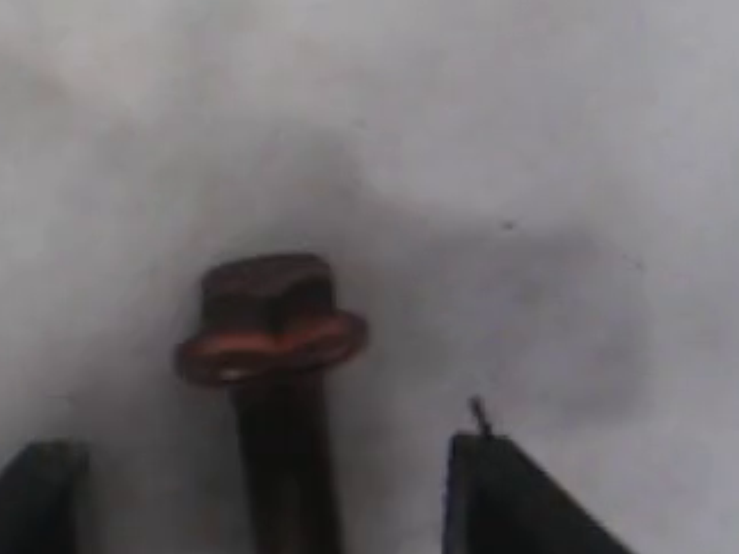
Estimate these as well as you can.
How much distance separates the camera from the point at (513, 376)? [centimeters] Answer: About 13.6 centimetres
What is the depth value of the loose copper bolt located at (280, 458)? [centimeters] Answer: About 12.1 centimetres
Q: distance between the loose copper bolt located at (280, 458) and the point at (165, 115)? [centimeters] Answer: About 3.9 centimetres
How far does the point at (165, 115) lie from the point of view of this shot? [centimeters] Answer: About 11.9 centimetres
